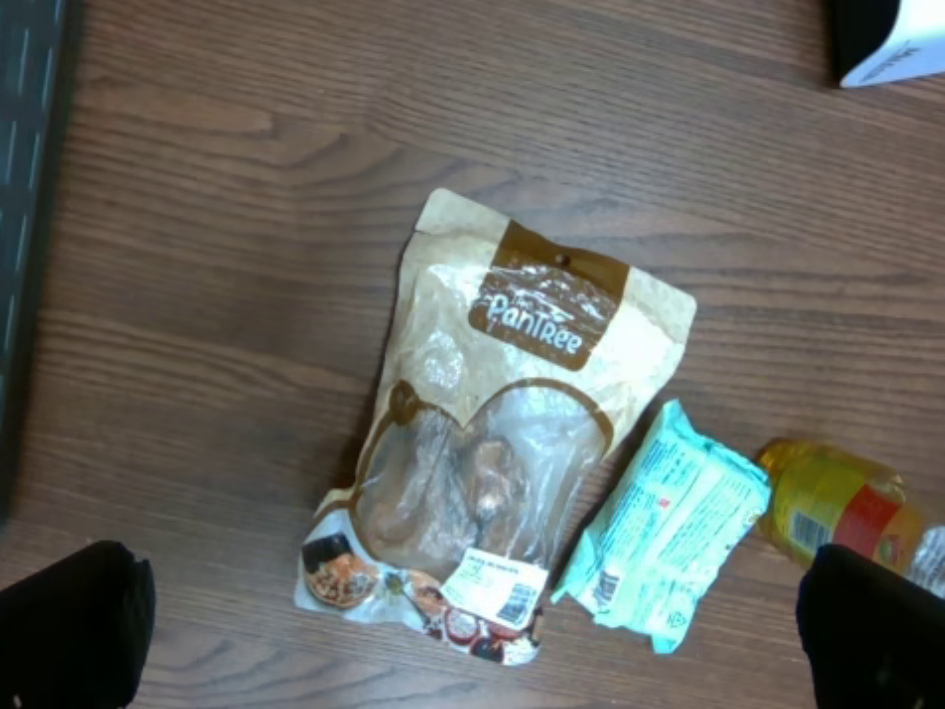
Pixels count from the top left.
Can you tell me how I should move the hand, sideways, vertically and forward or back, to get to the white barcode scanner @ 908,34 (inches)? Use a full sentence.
Along the gripper's own axes, the white barcode scanner @ 908,34 is offset from the fingertips by 8.2 inches right, 2.9 inches up and 10.1 inches forward.
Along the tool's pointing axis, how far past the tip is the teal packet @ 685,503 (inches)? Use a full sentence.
Measured along the approach axis, the fingertips are short of the teal packet @ 685,503 by 7.8 inches.
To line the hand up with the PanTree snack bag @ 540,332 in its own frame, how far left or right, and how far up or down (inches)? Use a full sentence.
The in-plane displacement from the gripper axis to the PanTree snack bag @ 540,332 amounts to 1.7 inches right and 2.5 inches down.
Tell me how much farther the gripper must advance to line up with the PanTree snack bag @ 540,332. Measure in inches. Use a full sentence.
Along where the gripper points, the separation between its tips and the PanTree snack bag @ 540,332 is 9.2 inches.
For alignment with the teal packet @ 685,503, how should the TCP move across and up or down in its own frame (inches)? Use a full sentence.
In gripper coordinates, pointing the fingers straight at the teal packet @ 685,503 calls for a shift of 4.8 inches right and 5.7 inches down.
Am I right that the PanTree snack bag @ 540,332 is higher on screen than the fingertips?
Yes.
